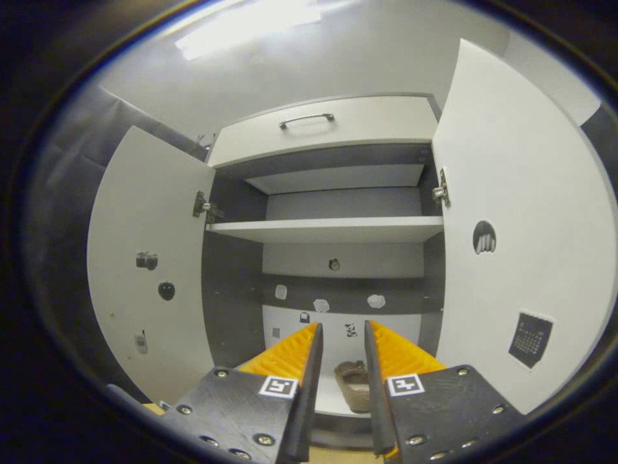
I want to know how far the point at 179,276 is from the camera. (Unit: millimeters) ~338 mm.
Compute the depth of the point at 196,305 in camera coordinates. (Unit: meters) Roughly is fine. ~0.37 m.
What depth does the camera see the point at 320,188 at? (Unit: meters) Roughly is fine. ~0.59 m.
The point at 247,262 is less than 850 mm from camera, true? Yes.
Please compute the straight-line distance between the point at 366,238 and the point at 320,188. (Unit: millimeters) ~236 mm.
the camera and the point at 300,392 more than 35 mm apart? Yes.
